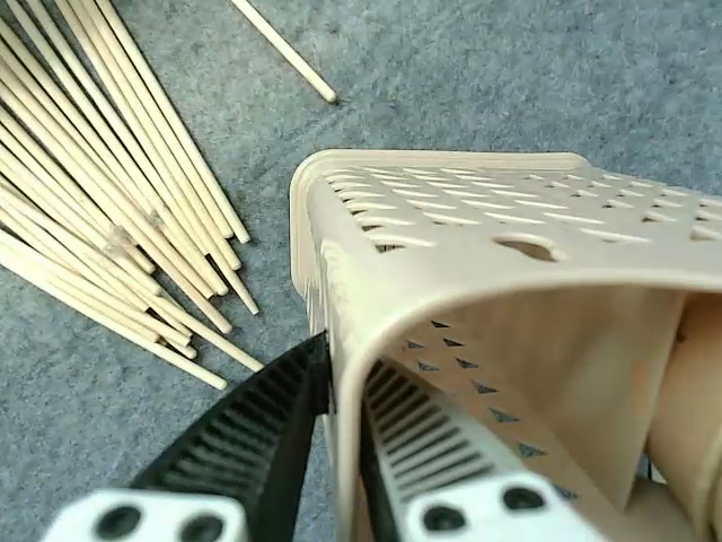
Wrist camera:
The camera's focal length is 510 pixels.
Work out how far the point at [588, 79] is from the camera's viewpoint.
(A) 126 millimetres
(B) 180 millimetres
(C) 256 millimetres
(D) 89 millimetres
(C)
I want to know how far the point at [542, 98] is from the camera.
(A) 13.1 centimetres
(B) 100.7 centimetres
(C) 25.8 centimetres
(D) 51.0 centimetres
(C)
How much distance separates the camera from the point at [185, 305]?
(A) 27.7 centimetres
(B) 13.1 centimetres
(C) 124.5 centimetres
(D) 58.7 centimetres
(A)
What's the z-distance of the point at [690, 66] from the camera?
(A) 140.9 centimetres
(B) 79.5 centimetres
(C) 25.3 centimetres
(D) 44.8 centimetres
(C)
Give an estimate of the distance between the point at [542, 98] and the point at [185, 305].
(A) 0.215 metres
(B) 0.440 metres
(A)
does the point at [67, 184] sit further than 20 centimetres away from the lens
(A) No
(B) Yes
(B)
